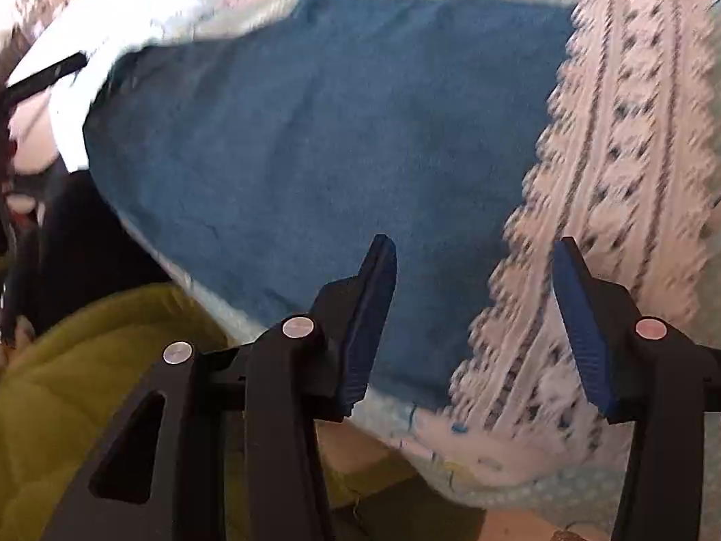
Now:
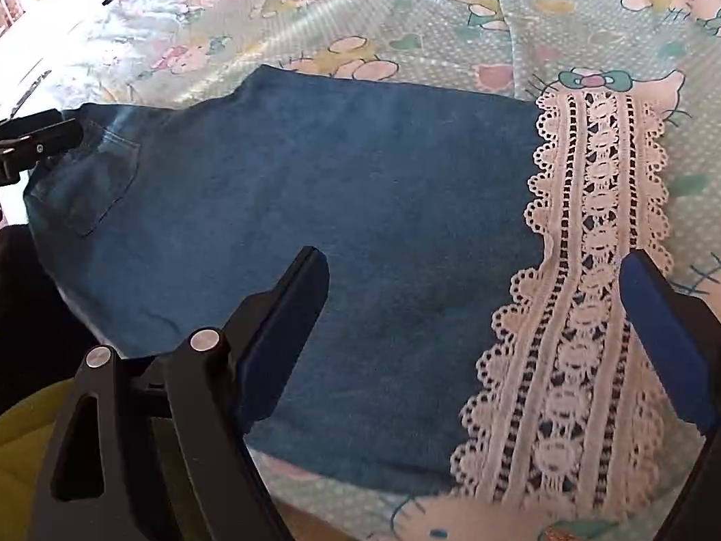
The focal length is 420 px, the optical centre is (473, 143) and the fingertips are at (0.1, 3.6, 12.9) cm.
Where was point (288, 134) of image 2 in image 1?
[336, 44]
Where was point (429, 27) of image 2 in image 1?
out of view
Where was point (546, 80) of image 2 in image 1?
out of view
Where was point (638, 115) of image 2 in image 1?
[686, 8]
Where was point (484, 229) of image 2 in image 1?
[510, 117]
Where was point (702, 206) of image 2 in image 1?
out of view
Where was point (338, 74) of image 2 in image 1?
out of view
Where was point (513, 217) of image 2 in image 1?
[539, 103]
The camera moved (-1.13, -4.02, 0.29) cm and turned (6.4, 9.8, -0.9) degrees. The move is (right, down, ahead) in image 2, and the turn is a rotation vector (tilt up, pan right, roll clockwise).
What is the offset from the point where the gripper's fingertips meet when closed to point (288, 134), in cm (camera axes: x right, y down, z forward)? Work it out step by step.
Same point in image 1: (336, 44)
Lens distortion: too large to triangulate
Depth by eye ≈ 25.4 cm
Right of the camera ≈ -12.1 cm
Down from the camera ≈ -0.6 cm
Offset = (right, down, depth) - fingertips = (-12.1, -0.6, 25.4) - (0.1, 3.6, 12.9) = (-12.2, -4.2, 12.5) cm
Between the fingers? no
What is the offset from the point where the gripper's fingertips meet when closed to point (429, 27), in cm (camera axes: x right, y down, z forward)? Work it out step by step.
Same point in image 1: out of view, so can't triangulate
Depth by eye ≈ 35.3 cm
Right of the camera ≈ -3.9 cm
Down from the camera ≈ -10.1 cm
Offset = (right, down, depth) - fingertips = (-3.9, -10.1, 35.3) - (0.1, 3.6, 12.9) = (-4.0, -13.7, 22.4) cm
Between the fingers? no
